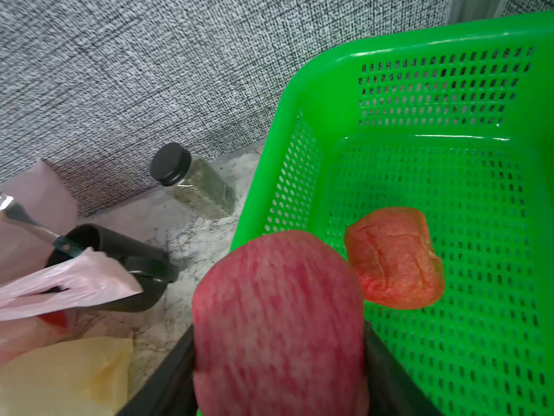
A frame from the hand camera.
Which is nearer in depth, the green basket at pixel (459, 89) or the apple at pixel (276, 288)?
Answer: The apple
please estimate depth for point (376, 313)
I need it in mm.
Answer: 214 mm
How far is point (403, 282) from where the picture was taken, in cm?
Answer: 15.1 cm
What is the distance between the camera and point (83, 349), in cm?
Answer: 26.4 cm
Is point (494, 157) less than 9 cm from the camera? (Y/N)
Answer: N
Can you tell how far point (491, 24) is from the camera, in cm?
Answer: 18.2 cm
